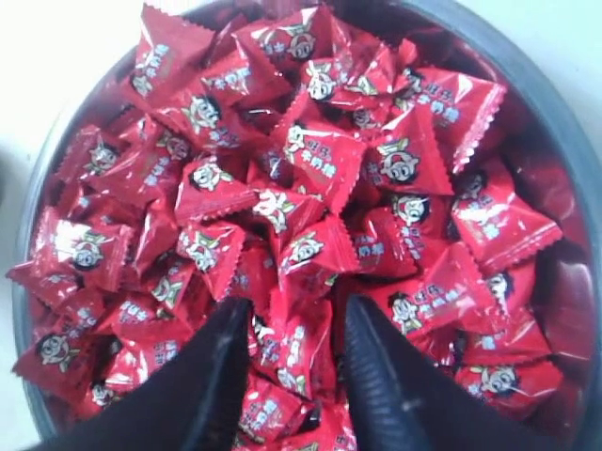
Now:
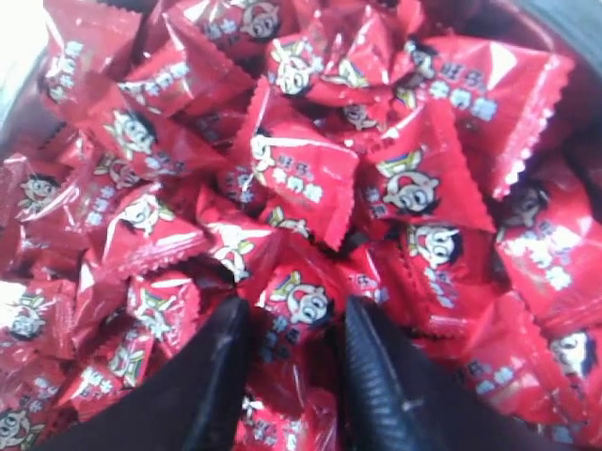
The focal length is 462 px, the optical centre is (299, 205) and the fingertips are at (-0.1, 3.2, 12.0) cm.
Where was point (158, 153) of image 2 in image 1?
[220, 128]
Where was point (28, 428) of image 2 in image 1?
[67, 351]
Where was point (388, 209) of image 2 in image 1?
[382, 178]
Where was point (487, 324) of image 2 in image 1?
[443, 262]
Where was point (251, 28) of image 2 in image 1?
[294, 51]
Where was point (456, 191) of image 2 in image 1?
[429, 167]
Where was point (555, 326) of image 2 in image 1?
[488, 266]
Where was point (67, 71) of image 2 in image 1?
[153, 65]
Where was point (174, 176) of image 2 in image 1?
[228, 147]
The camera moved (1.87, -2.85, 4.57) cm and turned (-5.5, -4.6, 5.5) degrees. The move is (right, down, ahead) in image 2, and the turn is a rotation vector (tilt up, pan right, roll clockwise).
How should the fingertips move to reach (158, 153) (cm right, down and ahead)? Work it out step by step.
In image 1: (220, 128)
Lens distortion: small
Without the rotation = (220, 128) rotated by (5.5, 4.6, -5.5) degrees = (247, 89)
Shift in x = 247 - 158 = 89 px
Pixels from centre = 247 - 299 = -52 px
Depth = (focal length · move right - pixels from centre · move ahead) / shift = (462 · 1.87 - (-52) · 4.57) / 89 = (863.94 - (-237.64)) / 89 = 1101.58 / 89 = 12.4 cm
Right of the camera = (x - centre x) · depth / focal length = (158 - 299) · 12.4 / 462 = -3.8 cm
Down from the camera = (y - centre y) · depth / focal length = (153 - 205) · 12.4 / 462 = -1.4 cm
Offset = (right, down, depth) - fingertips = (-3.8, -1.4, 12.4) - (-0.1, 3.2, 12.0) = (-3.7, -4.6, 0.4) cm
Between the fingers? no
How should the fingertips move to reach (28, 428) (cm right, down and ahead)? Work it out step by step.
In image 1: (67, 351)
Lens distortion: small
Without the rotation = (67, 351) rotated by (5.5, 4.6, -5.5) degrees = (129, 318)
Shift in y = 318 - 428 = -110 px
Pixels from centre = 318 - 205 = 113 px
Depth = (focal length · move down - pixels from centre · move ahead) / shift = (462 · (-2.85) - 113 · 4.57) / (-110) = (-1316.7 - 516.41) / (-110) = -1833.11 / (-110) = 16.7 cm
Right of the camera = (x - centre x) · depth / focal length = (28 - 299) · 16.7 / 462 = -9.8 cm
Down from the camera = (y - centre y) · depth / focal length = (428 - 205) · 16.7 / 462 = 8.1 cm
Offset = (right, down, depth) - fingertips = (-9.8, 8.1, 16.7) - (-0.1, 3.2, 12.0) = (-9.7, 4.9, 4.7) cm
Between the fingers? no
